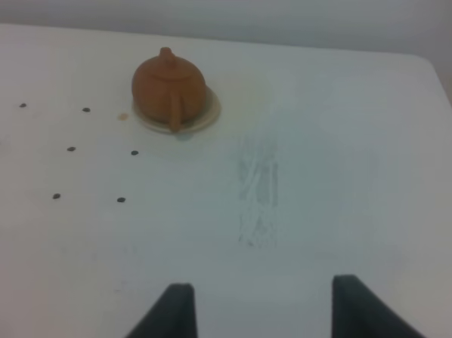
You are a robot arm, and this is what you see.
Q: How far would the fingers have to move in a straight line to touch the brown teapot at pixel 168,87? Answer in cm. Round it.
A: The brown teapot at pixel 168,87 is 44 centimeters away.
